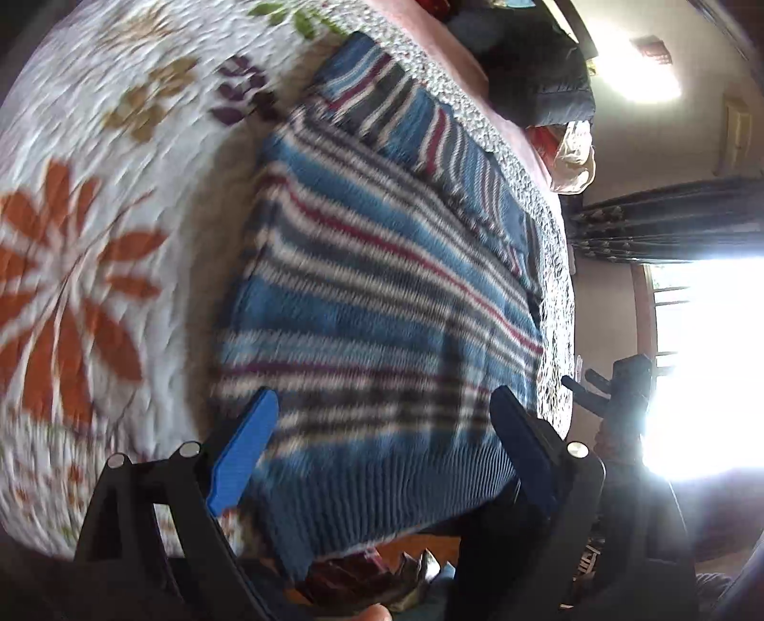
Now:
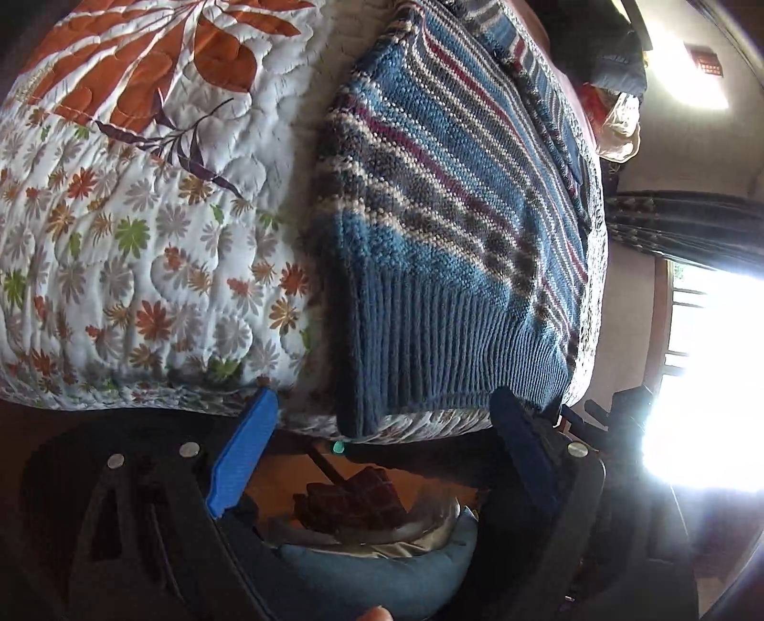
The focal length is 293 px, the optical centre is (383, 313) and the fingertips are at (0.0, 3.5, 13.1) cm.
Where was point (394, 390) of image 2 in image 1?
[317, 549]
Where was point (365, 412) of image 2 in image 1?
[294, 571]
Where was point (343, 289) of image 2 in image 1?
[257, 514]
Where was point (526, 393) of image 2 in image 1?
[467, 498]
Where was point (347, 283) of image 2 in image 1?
[259, 508]
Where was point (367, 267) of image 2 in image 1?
[271, 495]
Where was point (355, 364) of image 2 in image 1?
[278, 552]
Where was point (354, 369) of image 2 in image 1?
[279, 554]
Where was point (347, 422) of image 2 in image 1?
[283, 576]
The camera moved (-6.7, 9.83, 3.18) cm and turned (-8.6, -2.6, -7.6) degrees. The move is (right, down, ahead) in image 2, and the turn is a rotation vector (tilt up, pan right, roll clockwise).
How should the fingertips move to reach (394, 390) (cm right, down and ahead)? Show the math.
In image 1: (317, 549)
Lens distortion: too large to triangulate
Depth ≈ 15.3 cm
Right of the camera = (x - centre x) * depth / focal length = (394 - 383) * 15.3 / 293 = 0.6 cm
Down from the camera = (y - centre y) * depth / focal length = (390 - 313) * 15.3 / 293 = 4.0 cm
From the fingertips = (right, down, depth) - fingertips = (0.6, 4.0, 15.3) - (0.0, 3.5, 13.1) = (0.6, 0.5, 2.2) cm
Would closing now pinch that exact spot? no
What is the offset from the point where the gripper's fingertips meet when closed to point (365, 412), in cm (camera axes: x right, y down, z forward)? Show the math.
In image 1: (294, 571)
Lens distortion: too large to triangulate
Depth ≈ 12.8 cm
Right of the camera ≈ -0.8 cm
Down from the camera ≈ 4.5 cm
From the fingertips = (right, down, depth) - fingertips = (-0.8, 4.5, 12.8) - (0.0, 3.5, 13.1) = (-0.8, 1.0, -0.3) cm
Would closing now pinch that exact spot? yes
